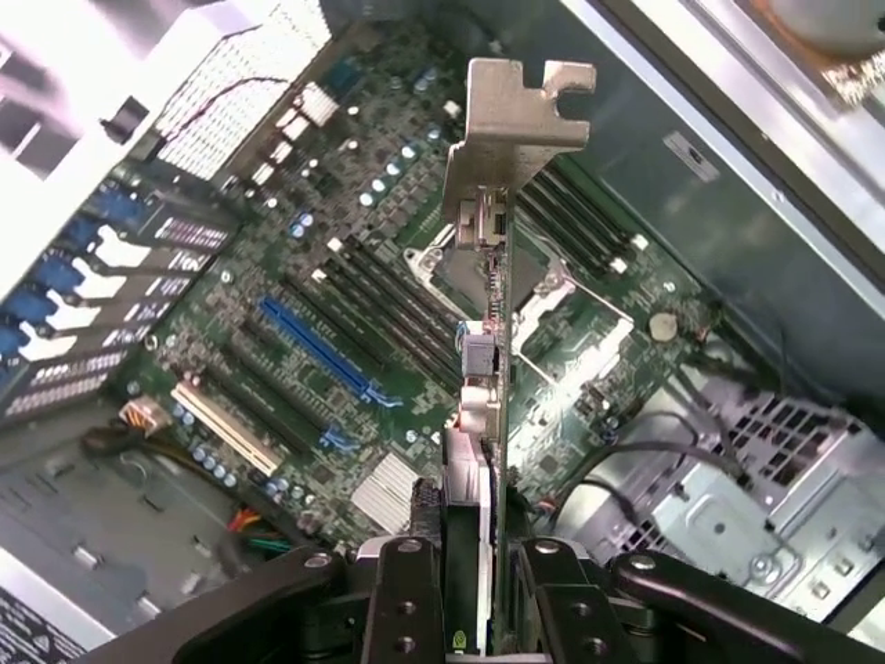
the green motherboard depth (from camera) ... 14 inches.
